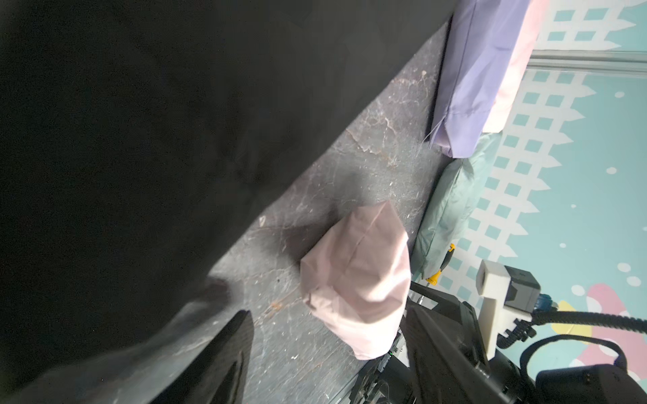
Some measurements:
In camera coordinates, the spot at pixel 537,65 has a depth of 24.5 in.
Measured from the camera, the spot at pixel 377,323 is 4.1 in away.
The distance between the lens and the spot at pixel 542,360 is 21.2 in.
In this image, the depth of the spot at pixel 158,342 is roughly 3.2 in.
In this image, the depth of the spot at pixel 240,348 is roughly 3.4 in.
The depth at the spot at pixel 260,181 is 3.5 in.
